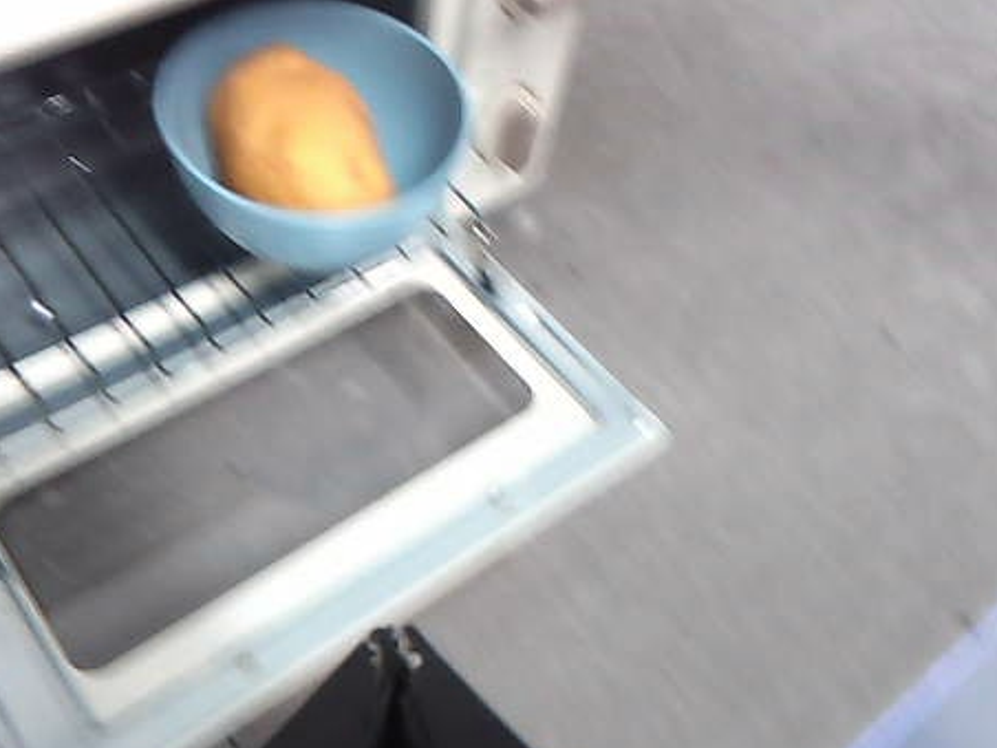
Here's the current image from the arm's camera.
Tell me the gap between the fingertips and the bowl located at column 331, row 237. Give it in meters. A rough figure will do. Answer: 0.29 meters
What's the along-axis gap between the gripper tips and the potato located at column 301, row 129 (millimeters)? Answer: 305 millimeters
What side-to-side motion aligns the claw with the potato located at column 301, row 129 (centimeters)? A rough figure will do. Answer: 4 centimeters to the left
